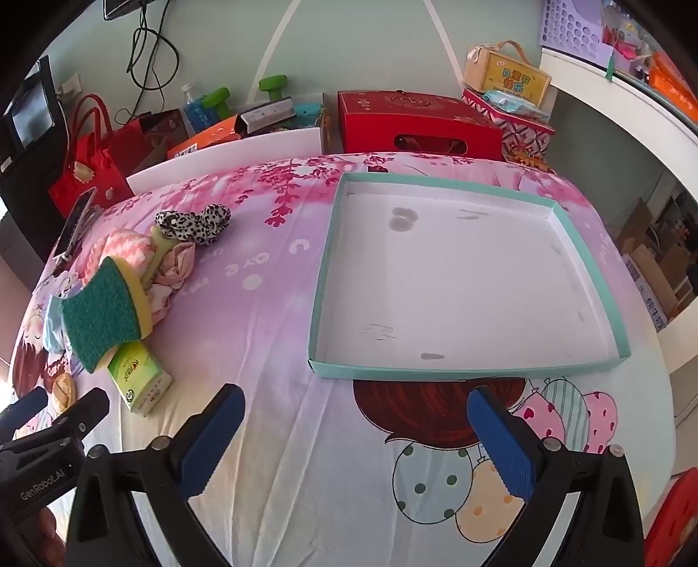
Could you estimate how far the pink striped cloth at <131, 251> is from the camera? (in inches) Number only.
7.4
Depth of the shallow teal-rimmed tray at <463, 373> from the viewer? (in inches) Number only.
6.5
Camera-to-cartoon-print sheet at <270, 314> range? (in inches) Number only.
8.6
